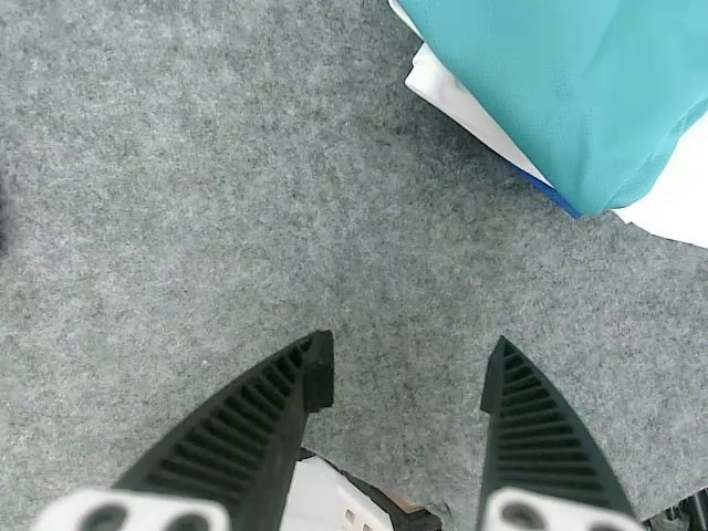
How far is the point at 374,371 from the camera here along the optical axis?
0.236 metres

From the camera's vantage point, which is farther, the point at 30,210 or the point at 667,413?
the point at 667,413

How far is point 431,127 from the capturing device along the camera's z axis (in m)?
0.231

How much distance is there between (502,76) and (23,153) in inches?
7.98

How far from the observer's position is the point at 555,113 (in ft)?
0.566

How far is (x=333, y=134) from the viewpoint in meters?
0.227

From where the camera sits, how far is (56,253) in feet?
0.730

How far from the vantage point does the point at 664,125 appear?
0.548 ft

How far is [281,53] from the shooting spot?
0.223 meters

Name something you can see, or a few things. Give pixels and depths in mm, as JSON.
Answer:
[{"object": "white garment", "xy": [465, 100], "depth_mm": 194}, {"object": "teal shirt", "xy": [553, 77], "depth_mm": 171}]

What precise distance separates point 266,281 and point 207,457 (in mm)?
147

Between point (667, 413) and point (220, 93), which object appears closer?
point (220, 93)

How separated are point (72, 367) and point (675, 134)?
26.1cm

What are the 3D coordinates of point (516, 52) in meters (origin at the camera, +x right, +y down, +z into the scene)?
(0.052, -0.074, 0.173)

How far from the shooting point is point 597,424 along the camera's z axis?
0.799 ft

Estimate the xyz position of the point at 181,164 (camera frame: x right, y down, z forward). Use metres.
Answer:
(-0.082, -0.046, 0.224)

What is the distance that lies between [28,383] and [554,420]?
0.230 meters
